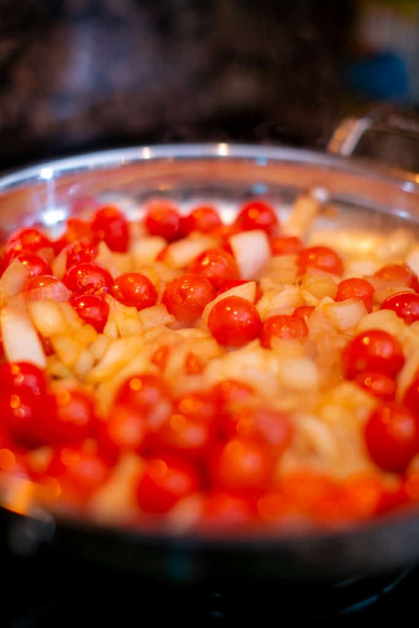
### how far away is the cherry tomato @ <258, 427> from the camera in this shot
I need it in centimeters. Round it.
About 33 cm

